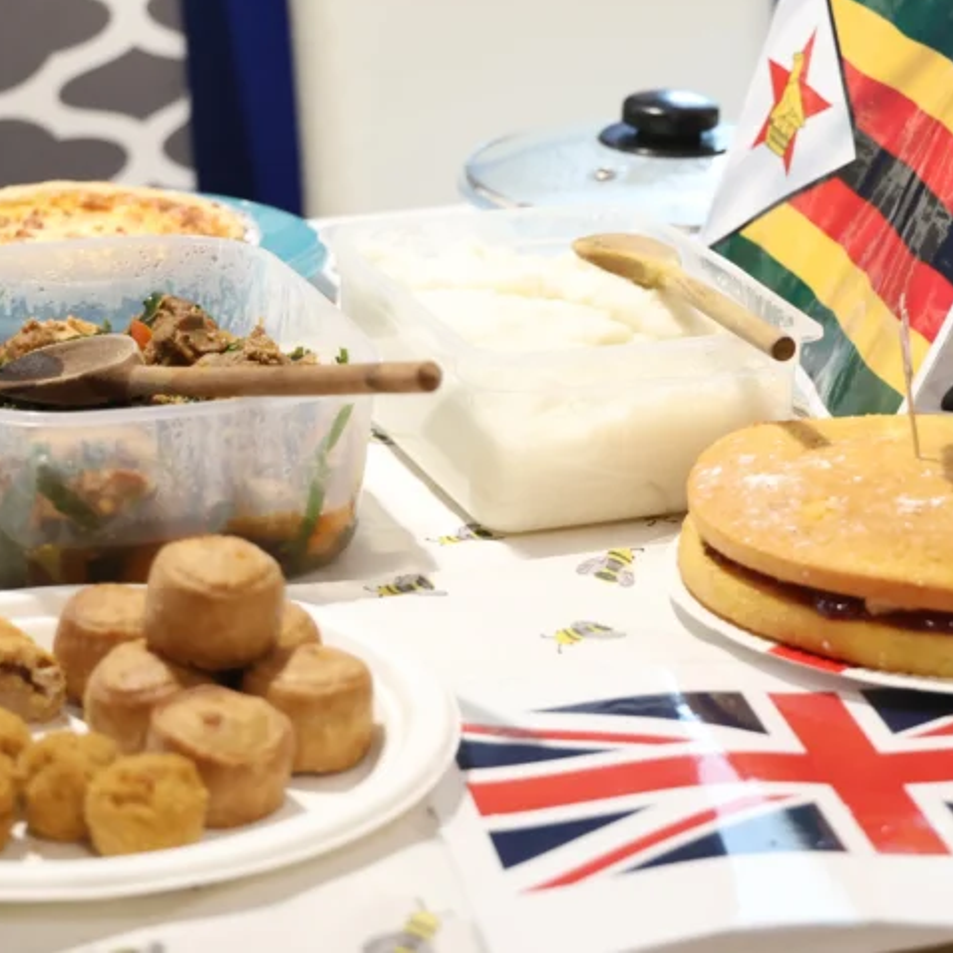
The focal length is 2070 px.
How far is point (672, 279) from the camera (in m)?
1.137
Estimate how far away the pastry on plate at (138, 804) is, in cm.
71.0
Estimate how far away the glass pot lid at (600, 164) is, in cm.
144.9
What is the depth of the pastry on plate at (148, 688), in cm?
76.7
